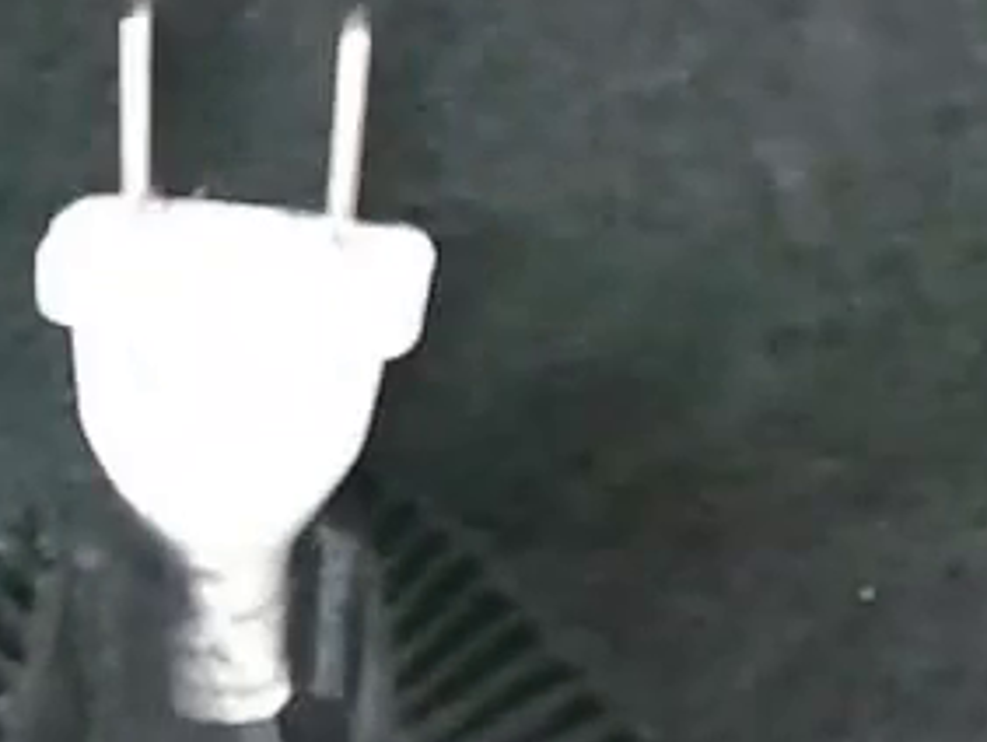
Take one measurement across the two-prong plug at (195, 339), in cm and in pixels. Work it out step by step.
Physical size ≈ 2.3 cm
Edge pixels: (37, 282), (376, 405)
Size in the image = √((376 − 37)² + (405 − 282)²) = 361 px
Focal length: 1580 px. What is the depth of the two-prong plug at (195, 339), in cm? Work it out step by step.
Distance from the camera = focal length × physical size / size in the image = 1580 × 2.3 / 361 = 10.1 cm
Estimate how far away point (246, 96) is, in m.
0.100
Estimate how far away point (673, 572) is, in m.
0.116
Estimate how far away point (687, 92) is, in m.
0.099
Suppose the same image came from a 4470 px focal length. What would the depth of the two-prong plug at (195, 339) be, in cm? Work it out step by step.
Distance from the camera = focal length × physical size / size in the image = 4470 × 2.3 / 361 = 28.5 cm
